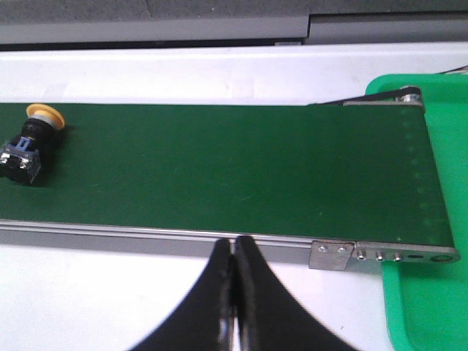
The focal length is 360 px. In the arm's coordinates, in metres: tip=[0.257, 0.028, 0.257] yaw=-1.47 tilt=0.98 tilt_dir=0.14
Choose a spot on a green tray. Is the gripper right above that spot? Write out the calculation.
Green tray: at (431, 292)
Going straight down, the gripper lands: below the image
Gap right in the image: about 0.159 m
Gap up in the image: about 0.055 m
Image right, in the arm's axes = (cos(yaw), sin(yaw)) = (cos(-1.47), sin(-1.47)) = (0.101, -0.995)
Image up, in the arm's axes = (-sin(yaw), cos(yaw)) = (0.995, 0.101)
Move = gap right * image right + gap up * image up = 0.159 * (0.101, -0.995) + 0.055 * (0.995, 0.101) = (0.071, -0.153) m
Target = tip + move = (0.257, 0.028) + (0.071, -0.153) = (0.328, -0.125) m
Distance to move = sqrt(0.071^2 + (-0.153)^2) = 0.169 m
Lined up (within 0.02 m)? 0.169 >= 0.02, so no
